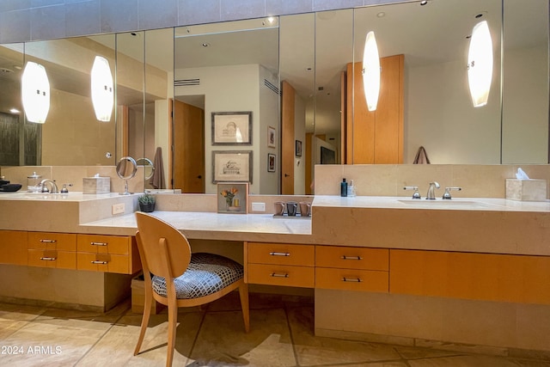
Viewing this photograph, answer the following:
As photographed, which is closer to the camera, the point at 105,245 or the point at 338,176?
the point at 105,245

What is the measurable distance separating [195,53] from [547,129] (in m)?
2.57

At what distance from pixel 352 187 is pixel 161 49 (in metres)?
1.94

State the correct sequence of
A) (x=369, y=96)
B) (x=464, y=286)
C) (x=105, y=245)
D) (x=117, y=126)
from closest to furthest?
1. (x=464, y=286)
2. (x=105, y=245)
3. (x=369, y=96)
4. (x=117, y=126)

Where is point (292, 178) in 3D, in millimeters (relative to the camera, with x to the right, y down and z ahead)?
(136, -40, 2029)

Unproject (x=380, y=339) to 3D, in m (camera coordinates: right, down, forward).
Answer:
(0.64, 0.94, 1.59)

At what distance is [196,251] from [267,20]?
1.93m

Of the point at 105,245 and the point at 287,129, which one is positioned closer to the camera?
the point at 105,245

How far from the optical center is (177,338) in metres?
1.64

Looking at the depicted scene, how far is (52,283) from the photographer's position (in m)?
1.98

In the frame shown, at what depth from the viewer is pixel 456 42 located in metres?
1.82

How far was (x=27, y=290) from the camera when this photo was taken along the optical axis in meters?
2.02

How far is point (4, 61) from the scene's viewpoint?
8.07ft

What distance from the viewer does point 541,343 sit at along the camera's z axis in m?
1.44

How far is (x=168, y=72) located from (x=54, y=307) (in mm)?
2030

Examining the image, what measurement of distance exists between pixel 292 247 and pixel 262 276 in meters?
0.23

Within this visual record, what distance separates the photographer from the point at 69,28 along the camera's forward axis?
2395 mm

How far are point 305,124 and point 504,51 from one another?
140 cm

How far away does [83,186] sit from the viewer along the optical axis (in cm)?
216

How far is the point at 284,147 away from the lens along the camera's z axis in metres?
2.03

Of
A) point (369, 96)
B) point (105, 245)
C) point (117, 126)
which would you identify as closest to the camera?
point (105, 245)

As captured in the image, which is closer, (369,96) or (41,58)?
(369,96)

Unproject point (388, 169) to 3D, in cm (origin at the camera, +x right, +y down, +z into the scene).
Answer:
(83, -10, 190)
